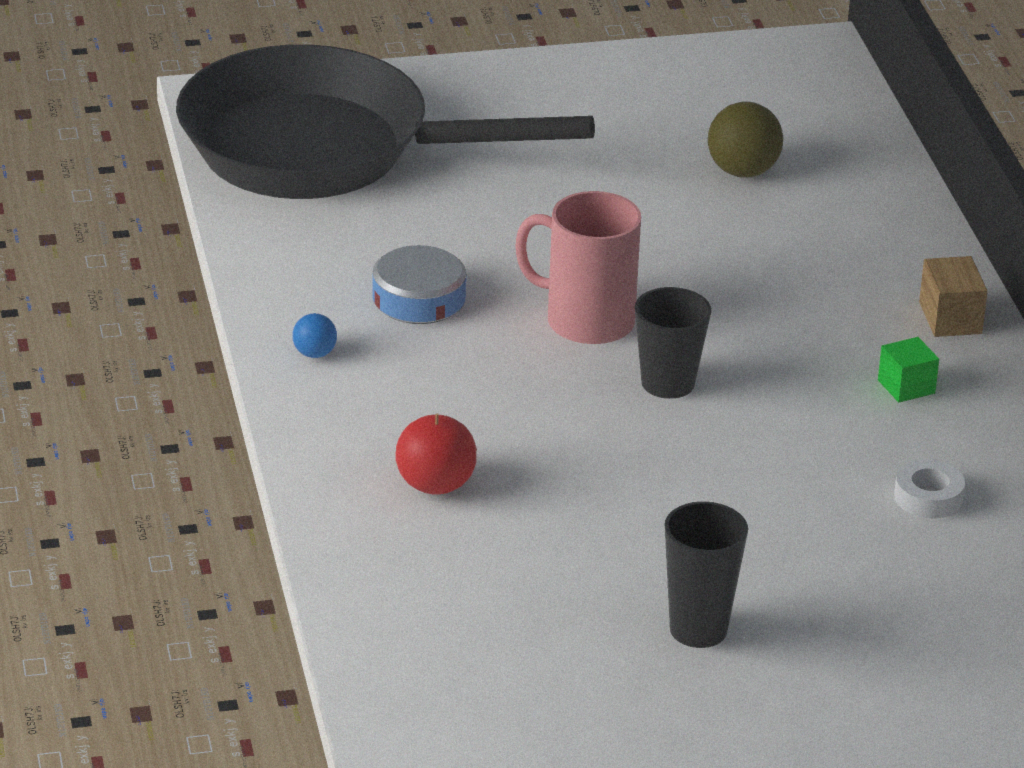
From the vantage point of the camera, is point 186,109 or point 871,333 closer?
point 871,333

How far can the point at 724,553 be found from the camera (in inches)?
111.69

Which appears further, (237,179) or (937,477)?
(237,179)

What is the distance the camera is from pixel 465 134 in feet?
11.325

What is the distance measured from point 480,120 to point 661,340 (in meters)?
0.412

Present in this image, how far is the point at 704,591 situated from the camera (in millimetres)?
2860

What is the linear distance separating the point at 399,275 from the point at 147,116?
207.3cm

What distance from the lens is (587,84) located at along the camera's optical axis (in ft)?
11.889

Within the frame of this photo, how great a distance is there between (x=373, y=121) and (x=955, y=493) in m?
0.792

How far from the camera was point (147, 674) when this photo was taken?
424.2cm

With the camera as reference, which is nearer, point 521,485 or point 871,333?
point 521,485

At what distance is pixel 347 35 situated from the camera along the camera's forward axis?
5.485 metres

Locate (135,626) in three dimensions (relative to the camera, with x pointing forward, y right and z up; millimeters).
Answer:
(4314, -449, -289)

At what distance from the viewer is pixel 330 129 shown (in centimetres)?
353.0

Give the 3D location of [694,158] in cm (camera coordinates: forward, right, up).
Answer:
(351.4, 17.7, 21.9)

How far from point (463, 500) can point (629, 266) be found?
29.9 centimetres

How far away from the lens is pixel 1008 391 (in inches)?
126.28
